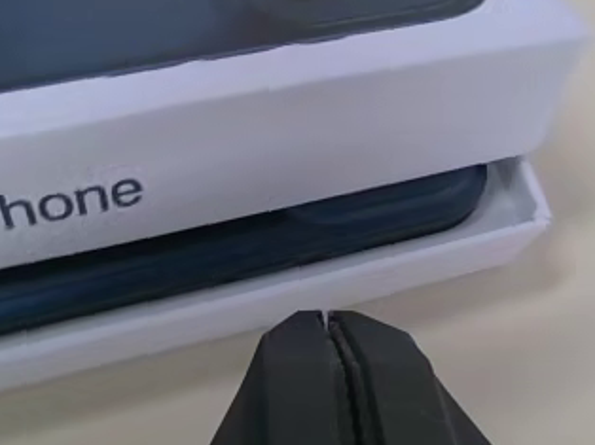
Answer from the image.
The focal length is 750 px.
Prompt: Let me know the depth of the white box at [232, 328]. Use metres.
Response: I'd estimate 0.130 m.

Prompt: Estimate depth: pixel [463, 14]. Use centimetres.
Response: 12.1 cm, roughly.

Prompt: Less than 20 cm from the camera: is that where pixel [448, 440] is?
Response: Yes.

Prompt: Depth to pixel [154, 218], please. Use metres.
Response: The depth is 0.114 m.

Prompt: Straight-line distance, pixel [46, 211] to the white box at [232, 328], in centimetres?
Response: Looks like 4.0 cm.

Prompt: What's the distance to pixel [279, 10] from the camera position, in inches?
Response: Pixel [279, 10] sits about 4.4 in away.

